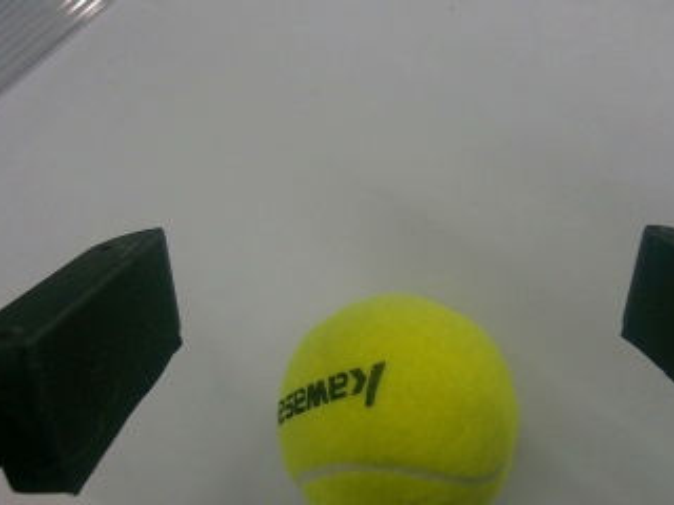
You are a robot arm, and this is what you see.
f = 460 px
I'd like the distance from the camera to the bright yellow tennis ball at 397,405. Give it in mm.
Close to 101 mm.
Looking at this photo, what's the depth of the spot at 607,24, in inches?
Estimated at 8.1 in.
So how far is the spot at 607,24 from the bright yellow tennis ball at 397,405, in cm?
They're about 20.9 cm apart.
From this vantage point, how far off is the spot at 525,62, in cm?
The spot at 525,62 sits about 20.8 cm away.
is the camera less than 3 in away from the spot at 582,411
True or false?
False
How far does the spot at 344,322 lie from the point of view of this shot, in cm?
Looks like 11.9 cm.
